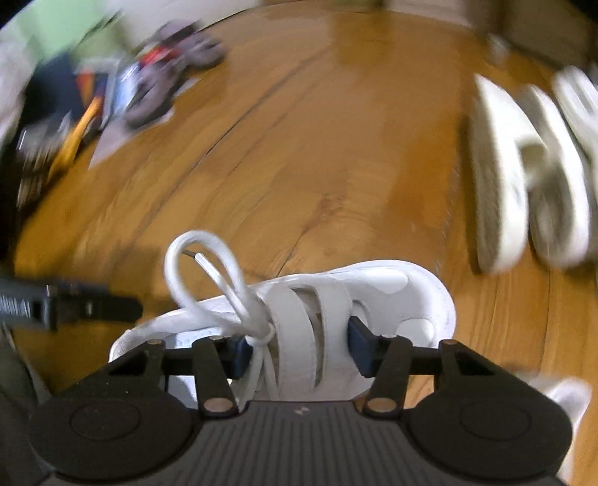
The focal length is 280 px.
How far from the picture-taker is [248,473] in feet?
0.118

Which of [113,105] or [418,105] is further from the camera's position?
[113,105]

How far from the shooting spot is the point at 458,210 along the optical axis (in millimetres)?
276

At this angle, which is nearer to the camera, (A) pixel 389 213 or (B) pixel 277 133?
(A) pixel 389 213

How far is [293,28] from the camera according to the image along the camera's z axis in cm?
70.2

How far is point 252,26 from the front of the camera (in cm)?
80.9

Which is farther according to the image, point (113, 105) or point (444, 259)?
point (113, 105)

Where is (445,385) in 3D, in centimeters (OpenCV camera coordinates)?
(3.8, 3.3, 6.1)

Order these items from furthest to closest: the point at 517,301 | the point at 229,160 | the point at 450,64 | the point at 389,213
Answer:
the point at 450,64 > the point at 229,160 > the point at 389,213 > the point at 517,301

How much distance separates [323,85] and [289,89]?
64mm

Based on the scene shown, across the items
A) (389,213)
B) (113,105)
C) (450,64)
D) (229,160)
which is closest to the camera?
(389,213)

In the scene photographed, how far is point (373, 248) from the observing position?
27.2 centimetres

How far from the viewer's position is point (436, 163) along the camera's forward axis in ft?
1.036

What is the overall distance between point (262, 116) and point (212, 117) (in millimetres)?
103

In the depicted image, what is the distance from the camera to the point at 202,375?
69 millimetres

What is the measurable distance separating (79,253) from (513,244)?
0.558 metres

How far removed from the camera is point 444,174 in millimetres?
305

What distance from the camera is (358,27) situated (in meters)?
0.649

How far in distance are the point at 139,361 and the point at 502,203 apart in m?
0.252

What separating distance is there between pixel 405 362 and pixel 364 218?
23.0 centimetres

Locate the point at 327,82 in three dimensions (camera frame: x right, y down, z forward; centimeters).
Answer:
(5.3, -33.1, 45.4)

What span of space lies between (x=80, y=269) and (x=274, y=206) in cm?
31.5

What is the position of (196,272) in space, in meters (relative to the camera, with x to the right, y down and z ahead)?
(-0.113, 0.016, 0.291)
